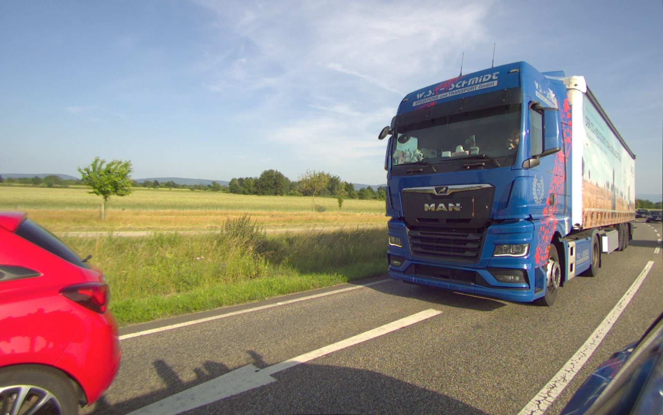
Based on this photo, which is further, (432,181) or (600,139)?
(600,139)

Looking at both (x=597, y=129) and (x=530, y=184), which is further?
(x=597, y=129)

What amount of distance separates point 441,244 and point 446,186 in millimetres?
892

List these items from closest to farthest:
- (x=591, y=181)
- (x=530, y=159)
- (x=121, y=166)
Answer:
(x=530, y=159) → (x=591, y=181) → (x=121, y=166)

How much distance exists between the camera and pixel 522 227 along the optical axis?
15.3ft

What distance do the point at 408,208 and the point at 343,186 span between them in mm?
42488

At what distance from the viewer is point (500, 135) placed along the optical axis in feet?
22.4

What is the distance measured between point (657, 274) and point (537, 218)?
584 cm

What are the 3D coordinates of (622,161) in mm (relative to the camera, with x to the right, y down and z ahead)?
(9673, -1329, 11218)

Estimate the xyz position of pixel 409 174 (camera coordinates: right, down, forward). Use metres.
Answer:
(1.40, -0.47, 5.88)

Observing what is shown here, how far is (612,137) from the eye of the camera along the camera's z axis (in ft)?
31.4

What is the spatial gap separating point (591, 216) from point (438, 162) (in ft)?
13.0

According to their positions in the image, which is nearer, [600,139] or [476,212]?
[476,212]

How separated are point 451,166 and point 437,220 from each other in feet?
2.82

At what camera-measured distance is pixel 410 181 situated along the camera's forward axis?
19.2 ft

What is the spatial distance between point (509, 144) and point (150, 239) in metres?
11.0

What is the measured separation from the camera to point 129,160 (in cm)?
2395

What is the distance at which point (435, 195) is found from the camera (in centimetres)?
553

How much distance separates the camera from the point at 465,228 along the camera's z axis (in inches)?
209

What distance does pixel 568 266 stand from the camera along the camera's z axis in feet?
19.4

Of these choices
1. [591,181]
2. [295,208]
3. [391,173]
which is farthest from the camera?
[295,208]

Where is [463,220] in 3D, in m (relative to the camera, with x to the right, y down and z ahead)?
(2.09, 0.26, 5.25)

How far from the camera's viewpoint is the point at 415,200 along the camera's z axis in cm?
573
